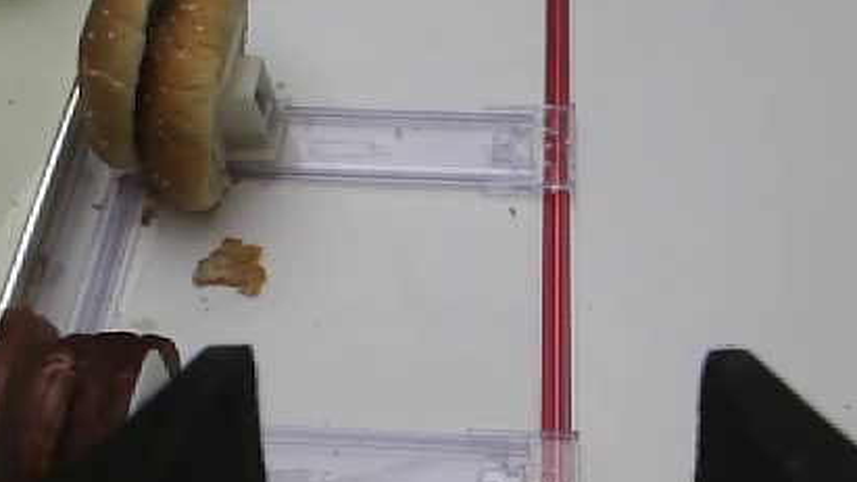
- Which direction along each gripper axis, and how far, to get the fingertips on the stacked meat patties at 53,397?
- The TCP reaches the stacked meat patties at 53,397 after a tool-frame translation of 4.6 in left, 3.7 in down and 5.5 in forward.
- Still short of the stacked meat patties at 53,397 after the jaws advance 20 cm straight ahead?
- No.
